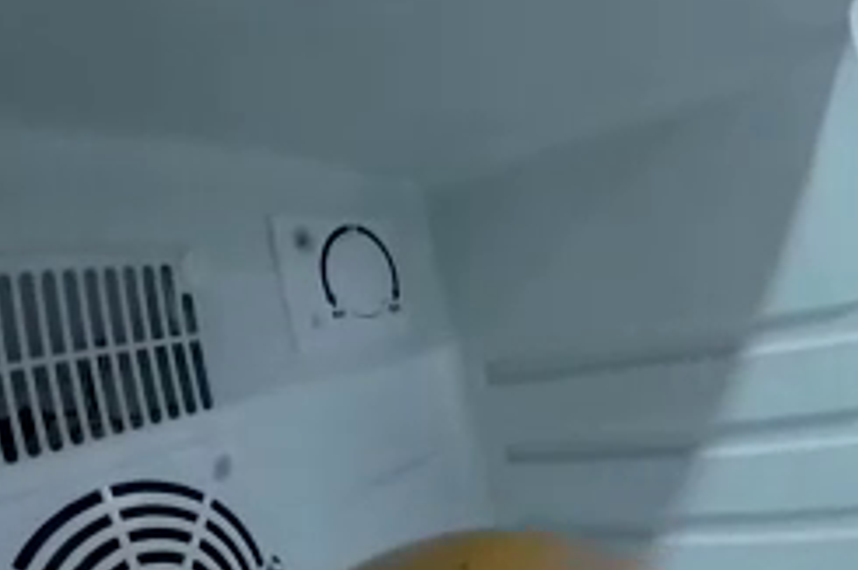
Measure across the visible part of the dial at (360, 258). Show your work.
Actual span ≈ 4.0 cm
Opposite edges: (360, 225), (360, 316)
Span in the image = 316 − 225 = 91 px
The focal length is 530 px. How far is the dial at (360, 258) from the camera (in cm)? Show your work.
Distance from the camera = focal length × actual span / span in the image = 530 × 4.0 / 91 = 23.3 cm
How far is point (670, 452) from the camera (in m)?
0.217
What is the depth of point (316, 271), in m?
0.199
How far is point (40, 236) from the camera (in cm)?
11.6
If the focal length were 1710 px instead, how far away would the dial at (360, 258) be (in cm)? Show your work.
Distance from the camera = focal length × actual span / span in the image = 1710 × 4.0 / 91 = 75.2 cm
